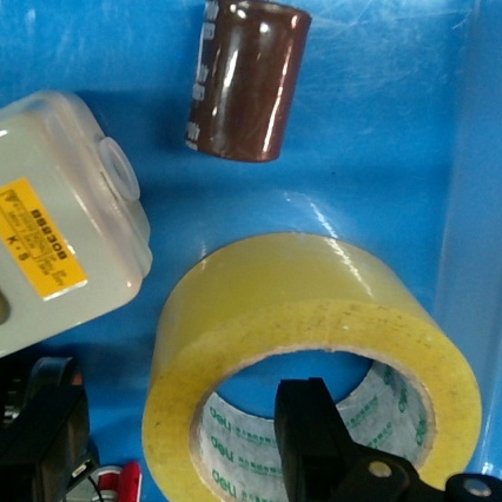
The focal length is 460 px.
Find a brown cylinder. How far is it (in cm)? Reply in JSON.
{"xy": [249, 77], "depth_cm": 12.5}
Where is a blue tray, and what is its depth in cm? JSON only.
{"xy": [7, 44], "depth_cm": 14.1}
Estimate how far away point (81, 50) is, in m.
0.143
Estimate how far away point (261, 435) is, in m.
0.200
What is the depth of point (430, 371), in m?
0.139
